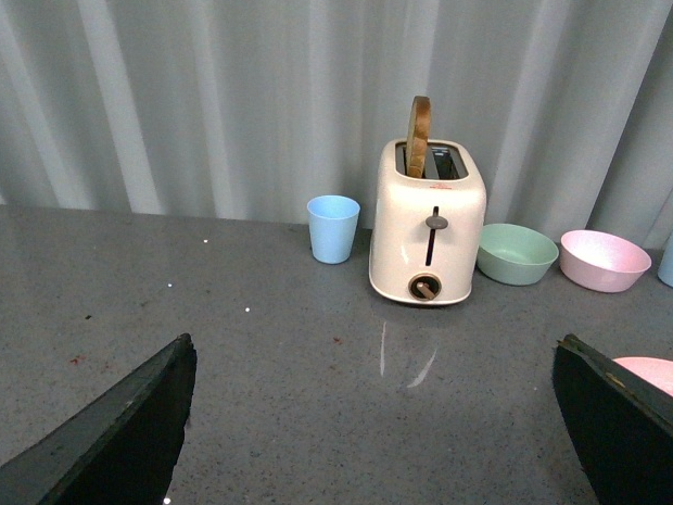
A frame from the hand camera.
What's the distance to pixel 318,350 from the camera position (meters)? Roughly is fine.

0.49 m

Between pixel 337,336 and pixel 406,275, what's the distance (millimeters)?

113 mm

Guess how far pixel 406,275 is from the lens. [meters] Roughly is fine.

0.54 m

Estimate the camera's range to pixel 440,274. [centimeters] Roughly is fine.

53 cm

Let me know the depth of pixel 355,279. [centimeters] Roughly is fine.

62 cm

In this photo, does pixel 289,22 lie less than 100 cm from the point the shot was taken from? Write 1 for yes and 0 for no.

1

